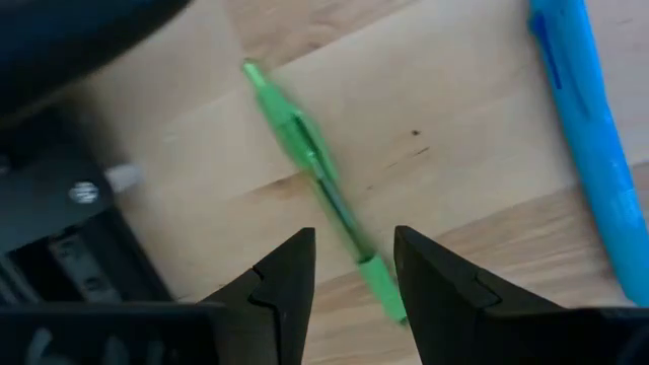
<question>If we keep only the pixel columns to the right of the blue marker at pixel (x=587, y=142)'s center, is the green pen at pixel (x=303, y=152)'s center kept?</question>
<answer>no</answer>
<question>If a tool must reach the green pen at pixel (x=303, y=152) from the side facing the blue marker at pixel (x=587, y=142), is that left or right, from the camera's view?</question>
<answer>right</answer>
